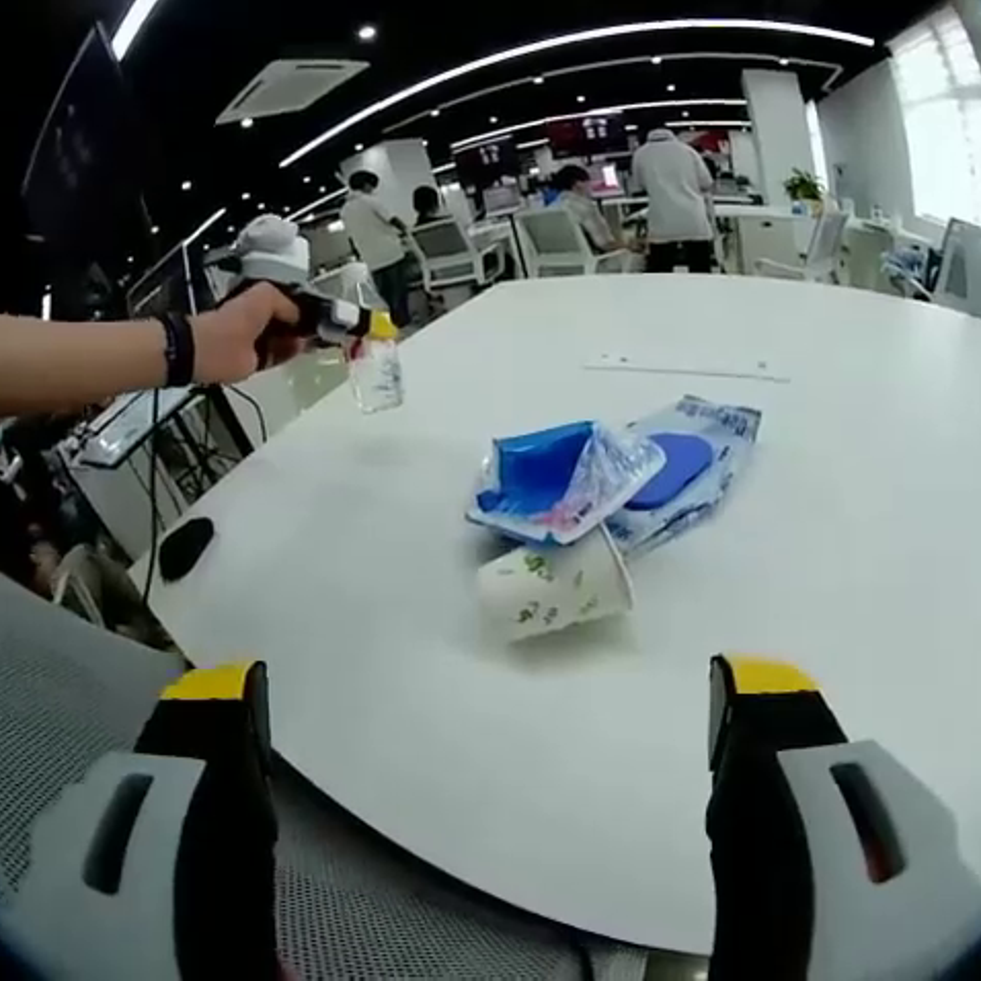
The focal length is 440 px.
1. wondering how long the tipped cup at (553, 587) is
8.6 centimeters.
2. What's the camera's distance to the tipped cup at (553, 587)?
23.5 centimeters.
